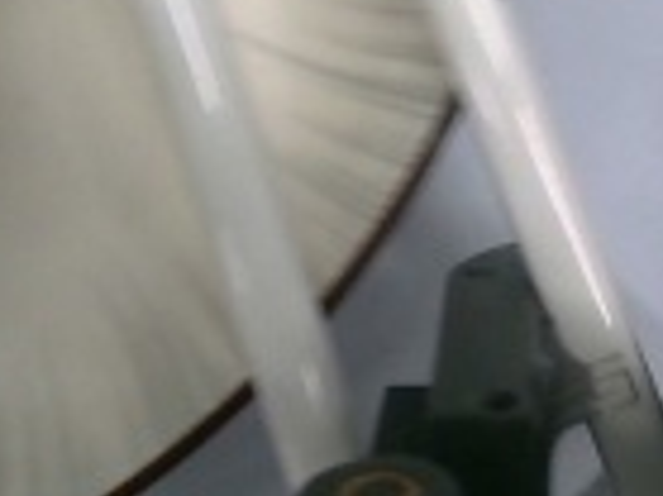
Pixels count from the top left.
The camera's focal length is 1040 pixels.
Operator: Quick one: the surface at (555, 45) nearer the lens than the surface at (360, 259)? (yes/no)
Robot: no
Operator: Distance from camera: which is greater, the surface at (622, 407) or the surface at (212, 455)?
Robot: the surface at (212, 455)
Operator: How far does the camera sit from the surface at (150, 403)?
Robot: 4.2 inches
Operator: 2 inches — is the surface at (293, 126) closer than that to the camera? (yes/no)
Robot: no
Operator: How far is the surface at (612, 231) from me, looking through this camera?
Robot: 5.1 inches
